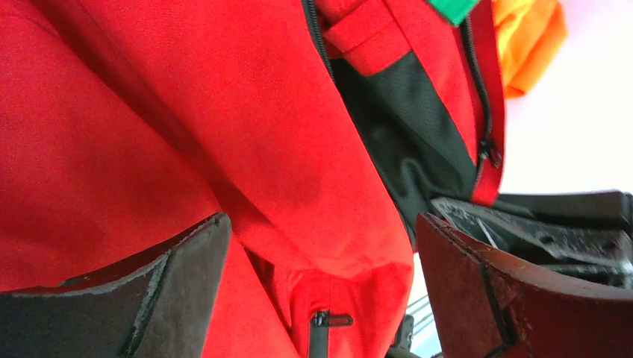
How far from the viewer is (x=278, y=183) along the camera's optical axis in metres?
0.169

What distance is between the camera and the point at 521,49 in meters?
0.578

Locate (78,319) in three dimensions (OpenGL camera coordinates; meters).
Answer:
(-0.044, -0.025, -0.058)

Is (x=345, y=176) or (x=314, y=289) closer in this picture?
(x=345, y=176)

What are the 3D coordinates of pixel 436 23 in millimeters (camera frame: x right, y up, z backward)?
(70, 95, -195)

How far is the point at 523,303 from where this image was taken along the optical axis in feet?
0.225

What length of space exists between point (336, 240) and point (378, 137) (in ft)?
0.314

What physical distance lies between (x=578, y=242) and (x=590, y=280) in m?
0.026

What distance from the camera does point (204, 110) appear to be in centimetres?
14.2

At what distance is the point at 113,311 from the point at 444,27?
0.215 meters

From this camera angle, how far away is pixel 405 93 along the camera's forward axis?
21.3cm

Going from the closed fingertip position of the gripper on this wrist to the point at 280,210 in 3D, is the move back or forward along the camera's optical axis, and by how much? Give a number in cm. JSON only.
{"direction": "forward", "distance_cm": 2.7}

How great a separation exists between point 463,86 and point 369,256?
13.1 centimetres

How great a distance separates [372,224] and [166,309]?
0.435 feet

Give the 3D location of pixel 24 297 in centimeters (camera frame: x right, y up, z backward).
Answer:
(-4.4, -1.8, -4.7)

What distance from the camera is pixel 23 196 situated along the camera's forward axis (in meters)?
0.104

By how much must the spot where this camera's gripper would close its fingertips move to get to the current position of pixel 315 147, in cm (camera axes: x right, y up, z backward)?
(-0.3, 3.6, -1.8)

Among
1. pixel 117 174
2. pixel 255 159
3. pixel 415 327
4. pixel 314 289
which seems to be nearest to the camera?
pixel 117 174

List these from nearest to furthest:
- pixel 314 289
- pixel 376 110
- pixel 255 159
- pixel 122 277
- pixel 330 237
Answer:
pixel 122 277 → pixel 255 159 → pixel 330 237 → pixel 376 110 → pixel 314 289

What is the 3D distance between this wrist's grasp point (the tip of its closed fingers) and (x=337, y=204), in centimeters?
3.6

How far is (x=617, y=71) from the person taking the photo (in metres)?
0.530

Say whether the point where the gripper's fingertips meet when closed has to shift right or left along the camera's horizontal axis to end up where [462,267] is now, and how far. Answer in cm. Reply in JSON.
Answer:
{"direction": "right", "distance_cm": 4.3}

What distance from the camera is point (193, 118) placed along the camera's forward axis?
14.3cm

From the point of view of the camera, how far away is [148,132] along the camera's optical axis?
0.455ft

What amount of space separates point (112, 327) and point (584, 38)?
2.475 ft

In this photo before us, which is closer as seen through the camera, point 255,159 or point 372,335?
point 255,159

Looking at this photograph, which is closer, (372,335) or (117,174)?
(117,174)
